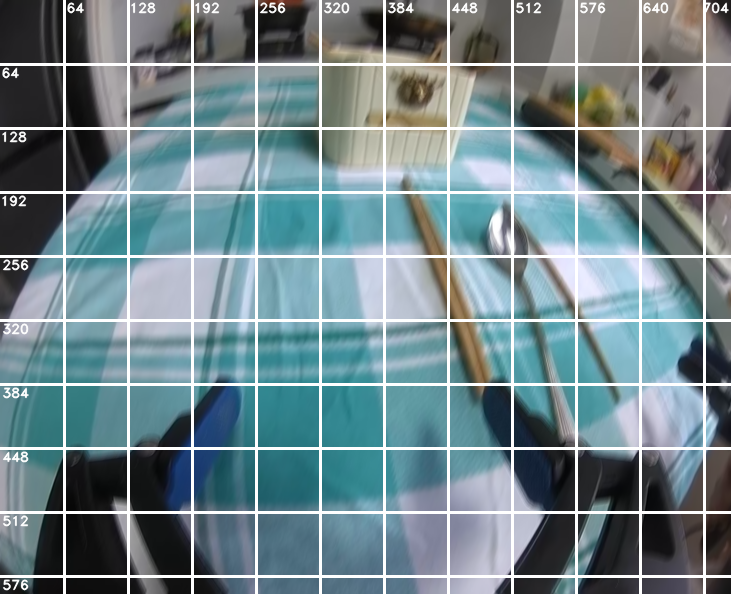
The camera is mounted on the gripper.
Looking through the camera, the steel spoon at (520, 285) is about 0.221 m away.
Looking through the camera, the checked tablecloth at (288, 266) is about 0.208 m away.
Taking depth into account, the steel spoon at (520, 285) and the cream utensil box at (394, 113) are 0.205 m apart.
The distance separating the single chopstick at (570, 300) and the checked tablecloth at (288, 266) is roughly 0.231 m.
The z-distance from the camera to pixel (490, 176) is 0.344 m.
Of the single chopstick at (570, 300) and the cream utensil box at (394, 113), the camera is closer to the single chopstick.
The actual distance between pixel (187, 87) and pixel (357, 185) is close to 0.602 m.
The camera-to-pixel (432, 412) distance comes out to 0.152 m.
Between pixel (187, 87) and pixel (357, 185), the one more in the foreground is pixel (357, 185).
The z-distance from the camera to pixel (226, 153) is 0.313 m.
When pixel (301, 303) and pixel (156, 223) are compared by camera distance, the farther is pixel (156, 223).
